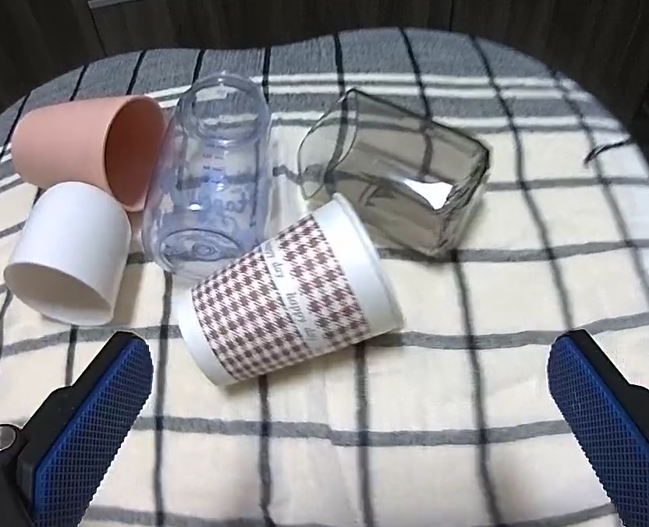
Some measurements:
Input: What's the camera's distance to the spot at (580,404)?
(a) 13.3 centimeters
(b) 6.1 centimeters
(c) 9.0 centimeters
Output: (c) 9.0 centimeters
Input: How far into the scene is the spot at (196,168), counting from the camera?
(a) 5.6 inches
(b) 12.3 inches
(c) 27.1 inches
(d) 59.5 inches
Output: (b) 12.3 inches
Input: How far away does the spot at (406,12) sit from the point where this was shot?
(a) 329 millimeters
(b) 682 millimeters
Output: (b) 682 millimeters
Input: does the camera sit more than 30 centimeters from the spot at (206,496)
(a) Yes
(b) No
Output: (b) No
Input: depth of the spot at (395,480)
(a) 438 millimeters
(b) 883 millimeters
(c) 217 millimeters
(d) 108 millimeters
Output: (c) 217 millimeters
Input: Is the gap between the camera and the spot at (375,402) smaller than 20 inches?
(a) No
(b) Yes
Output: (b) Yes
